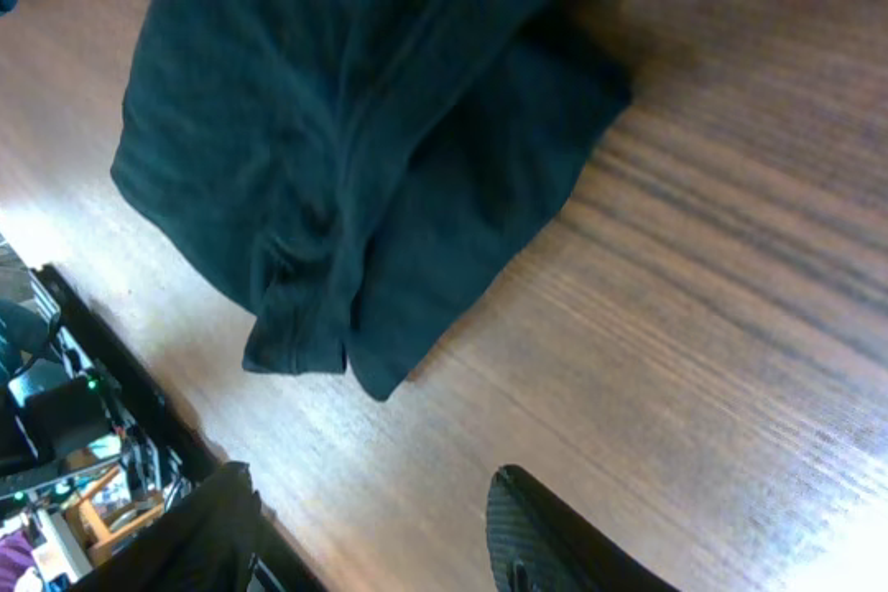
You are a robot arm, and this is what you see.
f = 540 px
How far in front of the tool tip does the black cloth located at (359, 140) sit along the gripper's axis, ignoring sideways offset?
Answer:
~85 mm.
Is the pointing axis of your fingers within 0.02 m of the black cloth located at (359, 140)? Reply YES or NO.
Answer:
NO.
